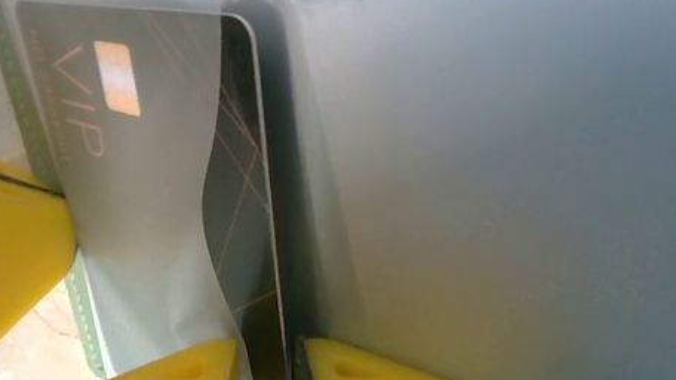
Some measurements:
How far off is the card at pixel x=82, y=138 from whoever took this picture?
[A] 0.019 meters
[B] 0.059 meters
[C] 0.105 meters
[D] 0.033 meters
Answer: C
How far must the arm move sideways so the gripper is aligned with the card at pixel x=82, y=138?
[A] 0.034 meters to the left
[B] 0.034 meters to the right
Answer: A
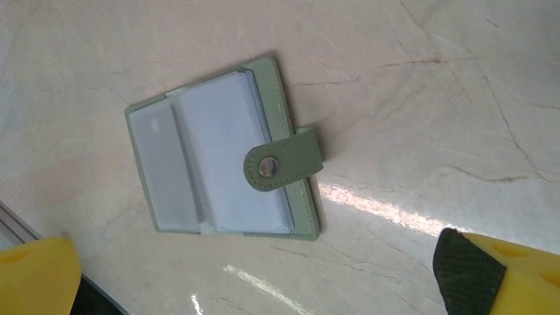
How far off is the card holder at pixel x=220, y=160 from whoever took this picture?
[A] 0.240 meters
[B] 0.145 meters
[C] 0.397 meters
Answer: A
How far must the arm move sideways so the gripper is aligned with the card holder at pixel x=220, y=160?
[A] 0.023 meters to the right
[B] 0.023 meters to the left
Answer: B
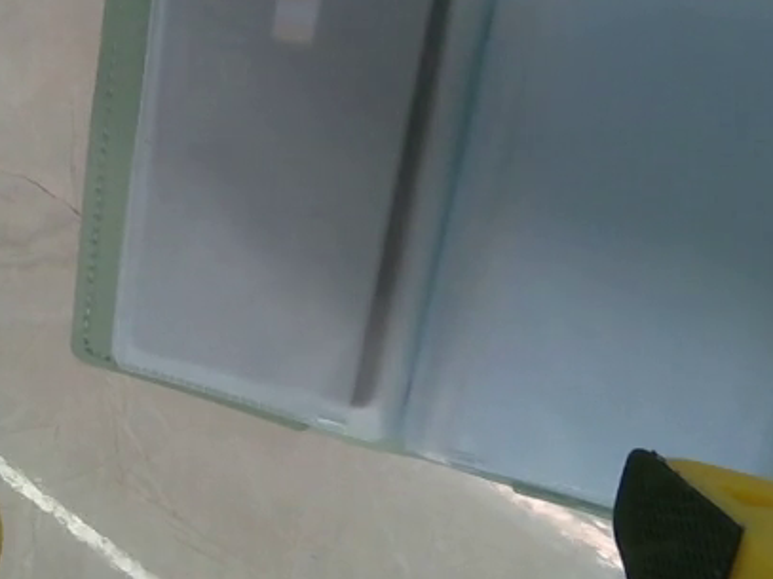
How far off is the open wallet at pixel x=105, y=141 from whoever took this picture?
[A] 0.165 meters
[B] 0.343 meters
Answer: A
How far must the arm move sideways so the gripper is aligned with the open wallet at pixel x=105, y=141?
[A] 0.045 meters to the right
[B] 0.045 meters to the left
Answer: B
